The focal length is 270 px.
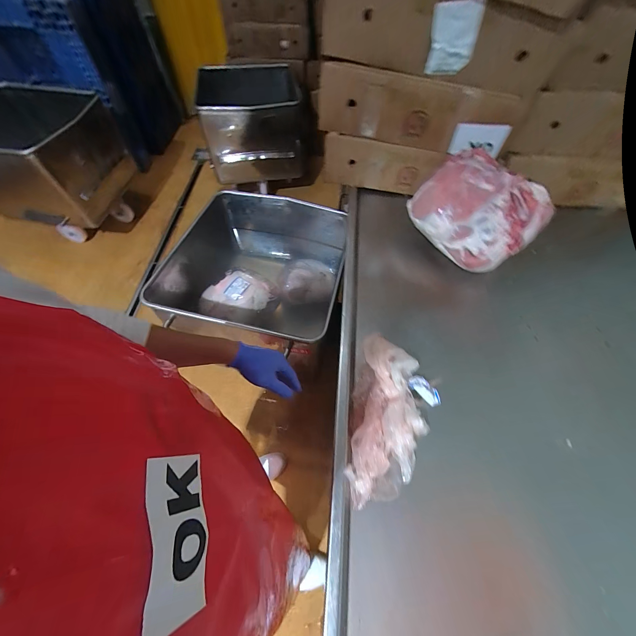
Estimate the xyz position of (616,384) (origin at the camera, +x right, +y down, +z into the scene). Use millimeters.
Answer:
(771, 173, 711)

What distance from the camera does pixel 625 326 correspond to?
76.0cm

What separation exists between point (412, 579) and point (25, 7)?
3.10 m

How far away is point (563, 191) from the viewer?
0.94m

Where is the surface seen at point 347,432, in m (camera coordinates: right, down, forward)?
(0.066, 0.258, 0.619)

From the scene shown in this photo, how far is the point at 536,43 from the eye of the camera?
0.63m

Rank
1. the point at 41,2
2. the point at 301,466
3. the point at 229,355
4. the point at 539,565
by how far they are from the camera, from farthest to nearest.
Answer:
1. the point at 41,2
2. the point at 301,466
3. the point at 539,565
4. the point at 229,355

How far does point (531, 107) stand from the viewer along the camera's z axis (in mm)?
748

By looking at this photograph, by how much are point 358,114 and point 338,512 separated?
40.63 inches

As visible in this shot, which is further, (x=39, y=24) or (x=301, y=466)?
(x=39, y=24)

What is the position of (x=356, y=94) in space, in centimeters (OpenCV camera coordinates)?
(10.5, -61.2, 75.3)

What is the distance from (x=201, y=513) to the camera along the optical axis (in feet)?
0.69

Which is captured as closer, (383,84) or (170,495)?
(170,495)

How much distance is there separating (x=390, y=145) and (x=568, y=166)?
0.57 metres

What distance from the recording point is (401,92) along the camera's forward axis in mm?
718

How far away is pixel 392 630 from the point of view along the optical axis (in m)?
0.51

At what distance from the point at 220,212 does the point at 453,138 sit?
1.03m

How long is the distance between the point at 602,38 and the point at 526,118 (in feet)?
0.58

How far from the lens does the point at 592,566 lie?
0.55 meters

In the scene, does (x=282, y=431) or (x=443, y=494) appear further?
(x=282, y=431)

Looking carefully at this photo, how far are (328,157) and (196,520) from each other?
1.02 metres

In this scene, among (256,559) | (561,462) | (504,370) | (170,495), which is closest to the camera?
(170,495)

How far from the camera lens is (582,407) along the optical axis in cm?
72.4
